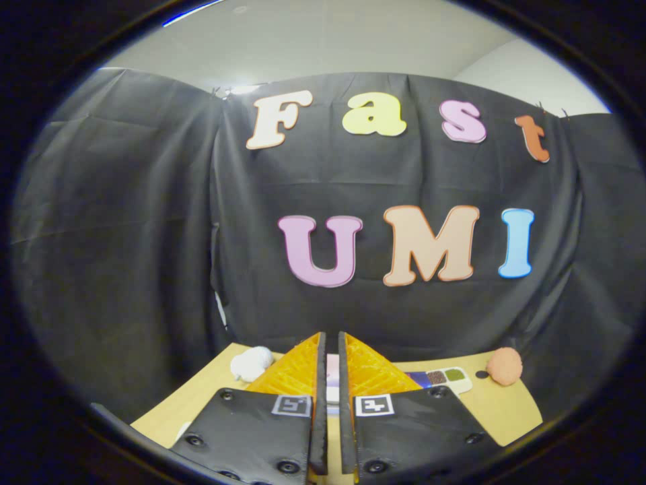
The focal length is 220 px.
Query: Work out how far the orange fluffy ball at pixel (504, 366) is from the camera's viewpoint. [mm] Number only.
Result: 416
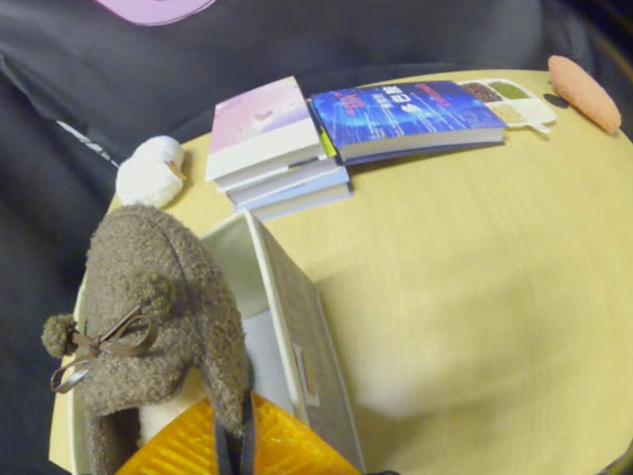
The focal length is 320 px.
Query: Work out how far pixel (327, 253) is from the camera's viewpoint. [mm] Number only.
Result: 387
